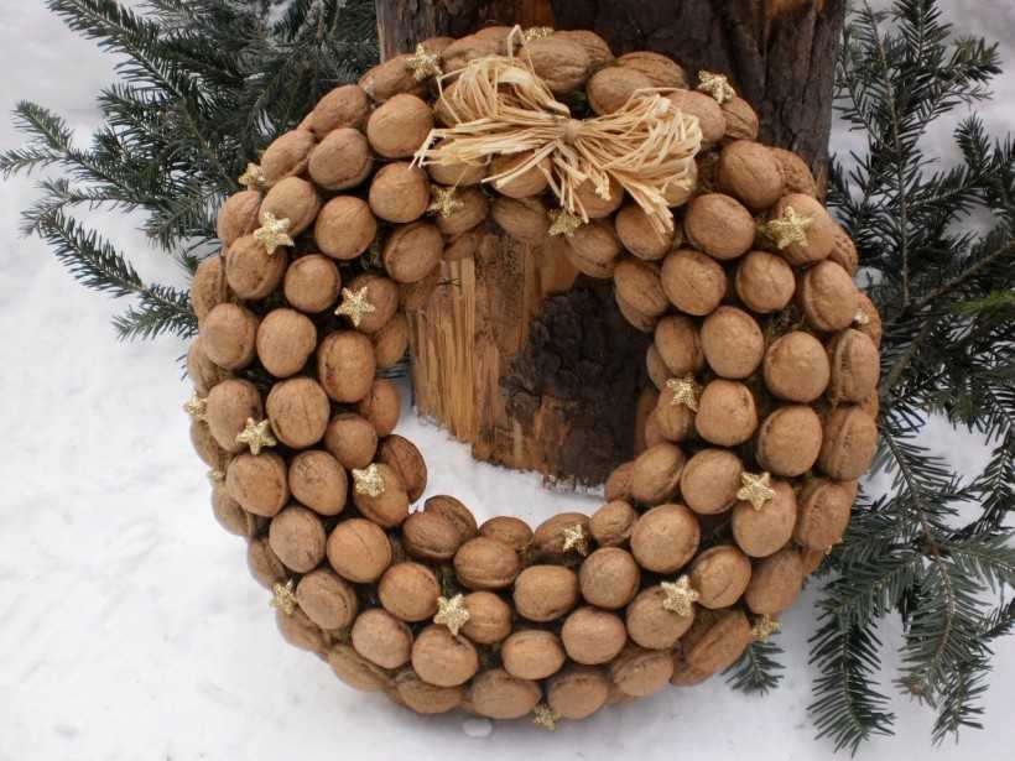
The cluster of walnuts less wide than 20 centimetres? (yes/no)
no
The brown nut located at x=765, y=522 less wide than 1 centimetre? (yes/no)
no
